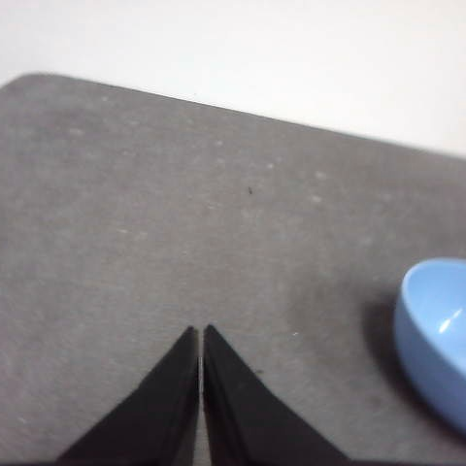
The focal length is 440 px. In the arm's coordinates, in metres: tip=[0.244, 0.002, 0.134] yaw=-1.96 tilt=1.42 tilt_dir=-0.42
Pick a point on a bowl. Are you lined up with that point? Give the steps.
Bowl: at (449, 311)
Where the gripper would land if it went straight down: below the picture
Offset right in the picture ≈ 0.196 m
Offset up in the picture ≈ 0.157 m
Picture right, in the arm's axes = (cos(yaw), sin(yaw)) = (cos(-1.96), sin(-1.96)) = (-0.379, -0.925)
Picture up, in the arm's axes = (-sin(yaw), cos(yaw)) = (0.925, -0.379)
Move = offset right × picture right + offset up × picture up = 0.196 × (-0.379, -0.925) + 0.157 × (0.925, -0.379) = (0.071, -0.241) m
New position = tip + move = (0.244, 0.002) + (0.071, -0.241) = (0.315, -0.239) m
Distance to move = √(0.071² + (-0.241)²) = 0.251 m
Lined up (within 0.02 m)? 0.251 ≥ 0.02, so no
